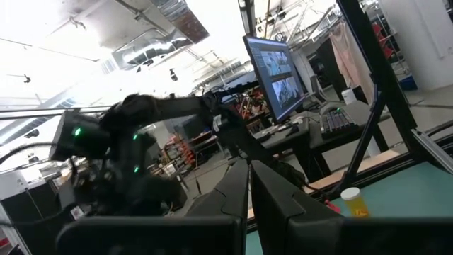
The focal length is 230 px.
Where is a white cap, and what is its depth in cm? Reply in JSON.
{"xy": [351, 193], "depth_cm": 55.7}
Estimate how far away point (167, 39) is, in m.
3.920
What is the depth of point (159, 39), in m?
3.835
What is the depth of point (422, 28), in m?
3.352
